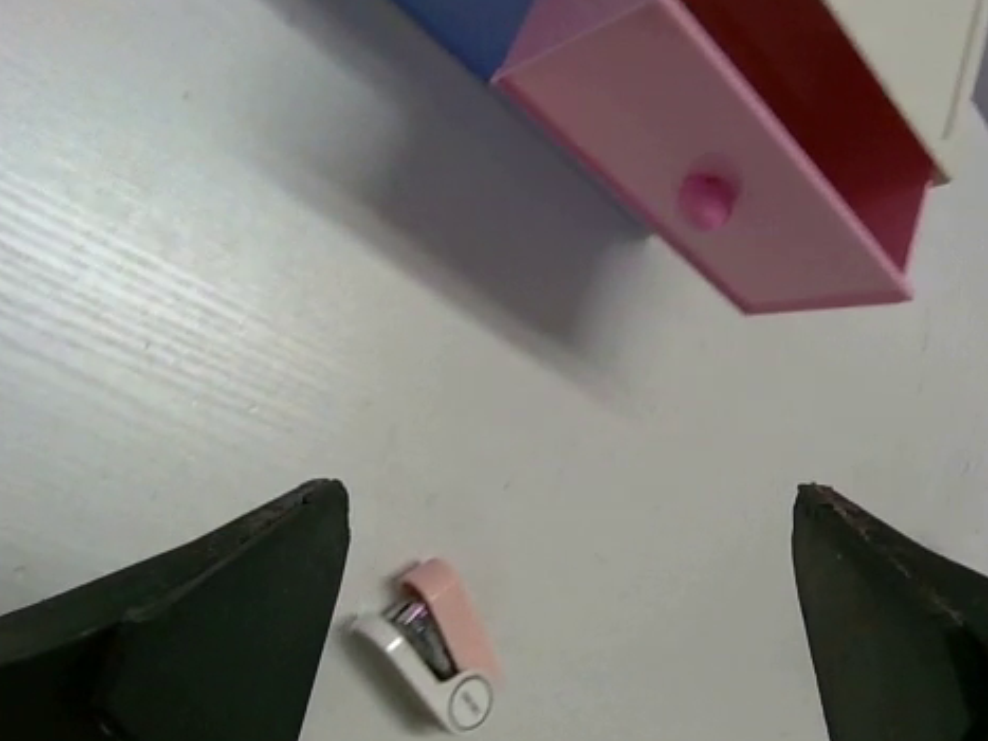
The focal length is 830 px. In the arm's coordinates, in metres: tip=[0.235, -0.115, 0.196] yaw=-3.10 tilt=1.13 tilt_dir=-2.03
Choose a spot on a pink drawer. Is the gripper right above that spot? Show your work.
Pink drawer: at (781, 210)
Going straight down, the gripper lands at: (194, 470)
Gap right in the image ≈ 0.140 m
Gap up in the image ≈ 0.088 m
Image right, in the arm's axes = (cos(yaw), sin(yaw)) = (cos(-3.10), sin(-3.10)) = (-0.999, -0.042)
Image up, in the arm's axes = (-sin(yaw), cos(yaw)) = (0.042, -0.999)
Move = gap right × image right + gap up × image up = 0.140 × (-0.999, -0.042) + 0.088 × (0.042, -0.999) = (-0.136, -0.094) m
Target = tip + move = (0.235, -0.115) + (-0.136, -0.094) = (0.099, -0.209) m
Length of the move = √((-0.136)² + (-0.094)²) = 0.165 m
Lined up (within 0.02 m)? 0.165 ≥ 0.02, so no
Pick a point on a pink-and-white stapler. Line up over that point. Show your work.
Pink-and-white stapler: at (432, 651)
Going straight down, the gripper lands at: (194, 470)
Gap right in the image ≈ 0.081 m
Gap up in the image ≈ -0.071 m
Image right, in the arm's axes = (cos(yaw), sin(yaw)) = (cos(-3.10), sin(-3.10)) = (-0.999, -0.042)
Image up, in the arm's axes = (-sin(yaw), cos(yaw)) = (0.042, -0.999)
Move = gap right × image right + gap up × image up = 0.081 × (-0.999, -0.042) + (-0.071) × (0.042, -0.999) = (-0.084, 0.068) m
Target = tip + move = (0.235, -0.115) + (-0.084, 0.068) = (0.151, -0.047) m
Length of the move = √((-0.084)² + 0.068²) = 0.108 m
Lined up to begin with (within 0.02 m)? 0.108 ≥ 0.02, so no
